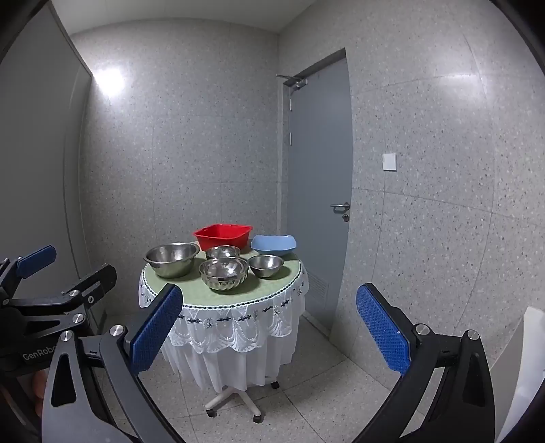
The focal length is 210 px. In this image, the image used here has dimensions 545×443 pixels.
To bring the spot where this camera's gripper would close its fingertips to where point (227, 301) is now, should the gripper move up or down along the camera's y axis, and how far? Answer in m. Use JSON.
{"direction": "down", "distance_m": 0.169}

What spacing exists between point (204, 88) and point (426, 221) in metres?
2.18

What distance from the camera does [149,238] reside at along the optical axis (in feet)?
5.98

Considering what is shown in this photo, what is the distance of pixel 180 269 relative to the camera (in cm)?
73.4

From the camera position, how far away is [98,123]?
1.35m

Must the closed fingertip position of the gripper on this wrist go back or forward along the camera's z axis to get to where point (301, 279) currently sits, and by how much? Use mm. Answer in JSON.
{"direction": "forward", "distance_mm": 574}

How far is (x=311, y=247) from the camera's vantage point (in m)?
1.98

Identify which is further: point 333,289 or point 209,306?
point 333,289

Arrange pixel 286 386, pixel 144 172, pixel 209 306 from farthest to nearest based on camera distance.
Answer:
1. pixel 144 172
2. pixel 286 386
3. pixel 209 306

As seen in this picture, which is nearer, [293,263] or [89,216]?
[293,263]

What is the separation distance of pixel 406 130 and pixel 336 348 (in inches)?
69.82

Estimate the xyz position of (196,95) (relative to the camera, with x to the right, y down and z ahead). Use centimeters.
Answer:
(-71.0, -130.0, 172.5)

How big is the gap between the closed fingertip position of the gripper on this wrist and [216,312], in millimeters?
482

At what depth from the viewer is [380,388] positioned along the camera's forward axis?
1103mm

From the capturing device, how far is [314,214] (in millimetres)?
1899

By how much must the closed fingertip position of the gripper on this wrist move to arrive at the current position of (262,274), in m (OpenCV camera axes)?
(-0.021, 0.115, 0.553)

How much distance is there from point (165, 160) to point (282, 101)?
1370 mm

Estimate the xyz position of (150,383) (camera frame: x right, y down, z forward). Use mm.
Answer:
(-879, 1157, 1096)

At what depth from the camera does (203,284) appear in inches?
26.74

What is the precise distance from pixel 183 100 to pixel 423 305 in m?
2.52

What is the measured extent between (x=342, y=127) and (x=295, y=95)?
0.83 metres

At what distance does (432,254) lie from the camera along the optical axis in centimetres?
90.0

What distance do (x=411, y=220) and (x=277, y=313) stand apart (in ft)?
3.08

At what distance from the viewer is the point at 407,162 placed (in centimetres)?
98.1

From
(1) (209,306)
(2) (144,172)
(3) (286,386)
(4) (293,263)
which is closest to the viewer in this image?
(1) (209,306)

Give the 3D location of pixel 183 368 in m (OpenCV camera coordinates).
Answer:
(-0.353, 0.585, 0.698)
